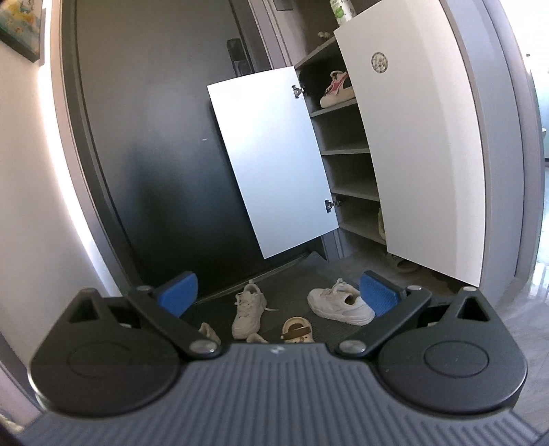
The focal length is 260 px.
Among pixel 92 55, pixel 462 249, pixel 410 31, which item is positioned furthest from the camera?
pixel 92 55

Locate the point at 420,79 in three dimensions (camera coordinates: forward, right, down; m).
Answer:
(0.484, 0.342, -0.323)

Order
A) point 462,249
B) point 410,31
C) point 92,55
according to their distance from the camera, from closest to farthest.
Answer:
point 410,31 → point 462,249 → point 92,55

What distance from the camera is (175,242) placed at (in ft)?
3.902

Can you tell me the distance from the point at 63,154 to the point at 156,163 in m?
0.461

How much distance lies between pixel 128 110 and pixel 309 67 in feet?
2.879

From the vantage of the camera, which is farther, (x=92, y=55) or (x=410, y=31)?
(x=92, y=55)

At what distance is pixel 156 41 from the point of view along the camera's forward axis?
0.975m

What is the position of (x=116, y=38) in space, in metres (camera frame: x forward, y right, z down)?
(0.895, -0.847, -0.917)

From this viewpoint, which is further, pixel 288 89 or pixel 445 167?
pixel 288 89

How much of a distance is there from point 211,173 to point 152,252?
495 mm

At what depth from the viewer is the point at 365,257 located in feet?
3.912

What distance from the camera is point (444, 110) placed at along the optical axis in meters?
0.462

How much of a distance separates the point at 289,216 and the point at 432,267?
0.643 metres

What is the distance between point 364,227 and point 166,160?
96.3 centimetres

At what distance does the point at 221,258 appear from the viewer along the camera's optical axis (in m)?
1.276

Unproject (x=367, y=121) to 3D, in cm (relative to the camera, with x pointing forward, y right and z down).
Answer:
(72.1, 27.6, -28.6)

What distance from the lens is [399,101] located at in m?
0.575

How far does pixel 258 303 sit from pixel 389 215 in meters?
0.616

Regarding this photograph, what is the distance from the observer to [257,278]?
132.7cm

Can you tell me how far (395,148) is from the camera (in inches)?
26.12

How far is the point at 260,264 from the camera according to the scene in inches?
53.00

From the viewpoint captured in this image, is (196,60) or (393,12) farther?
(196,60)
